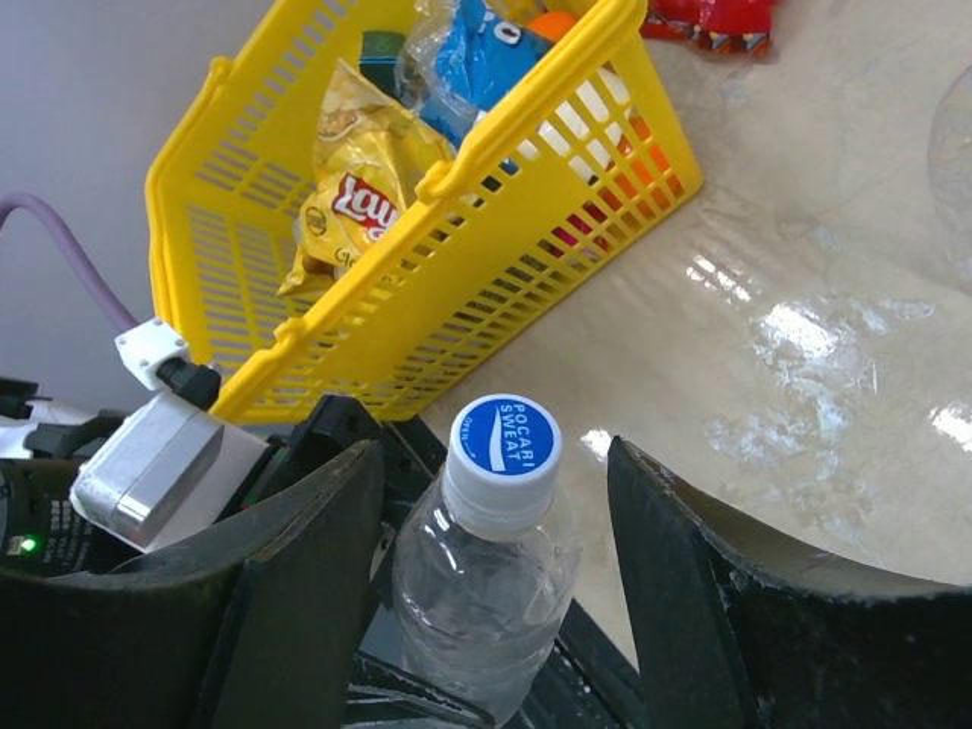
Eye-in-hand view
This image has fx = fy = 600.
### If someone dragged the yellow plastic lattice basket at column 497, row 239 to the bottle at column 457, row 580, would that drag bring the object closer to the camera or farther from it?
Closer

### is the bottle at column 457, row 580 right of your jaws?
No

